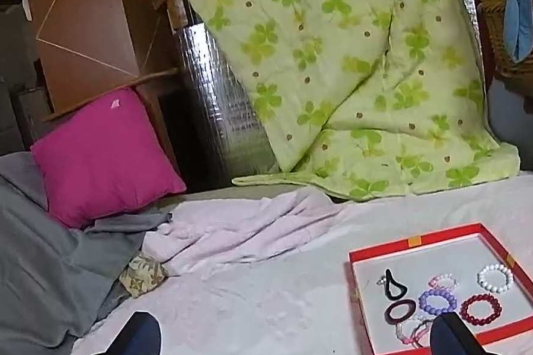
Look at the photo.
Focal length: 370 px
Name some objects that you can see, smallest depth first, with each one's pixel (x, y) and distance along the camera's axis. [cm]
- white beaded bracelet: [448, 281]; 56.2 cm
- pink blanket: [205, 235]; 85.4 cm
- pink pillow: [108, 159]; 89.9 cm

